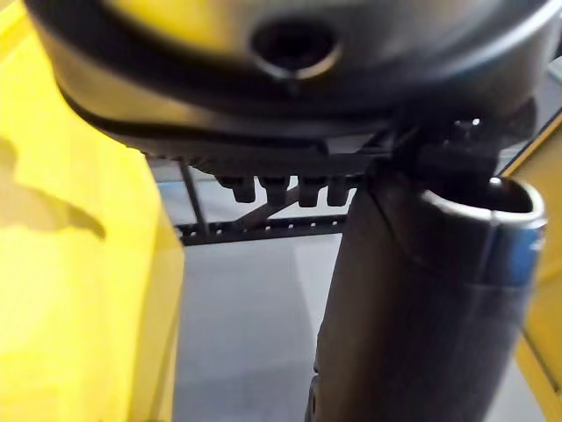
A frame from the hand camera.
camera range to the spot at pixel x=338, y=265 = 2.7 inches
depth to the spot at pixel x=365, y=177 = 2.6 inches
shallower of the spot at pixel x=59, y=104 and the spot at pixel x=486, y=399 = the spot at pixel x=486, y=399
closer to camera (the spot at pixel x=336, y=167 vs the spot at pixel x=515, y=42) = the spot at pixel x=515, y=42
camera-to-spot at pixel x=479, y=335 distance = 1.8 inches
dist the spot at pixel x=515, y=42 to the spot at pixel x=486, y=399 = 2.4 inches
